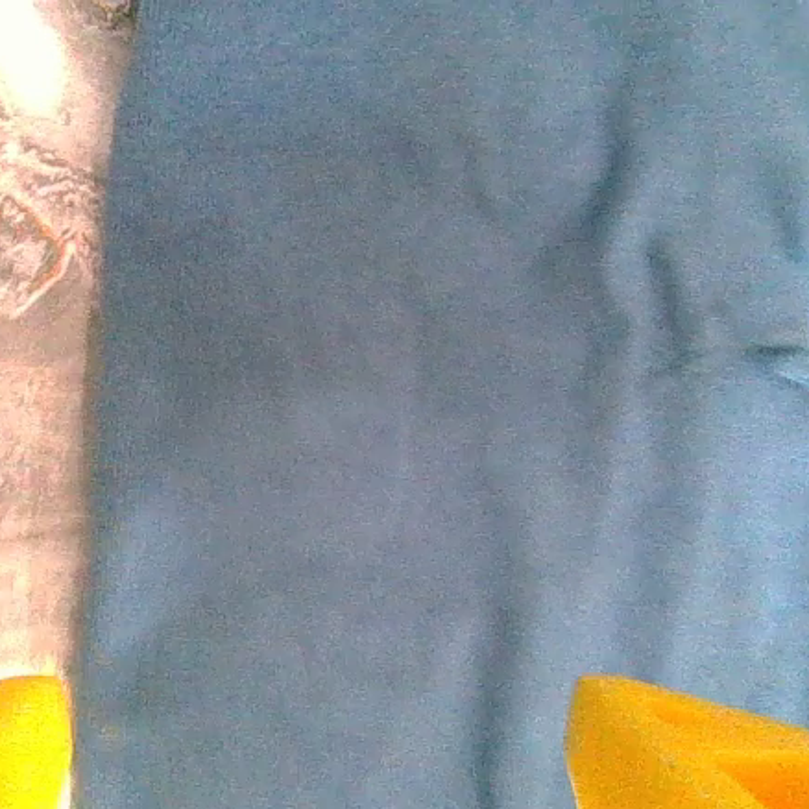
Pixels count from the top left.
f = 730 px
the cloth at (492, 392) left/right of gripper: Right.
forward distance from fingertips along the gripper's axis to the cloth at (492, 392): 65 millimeters.
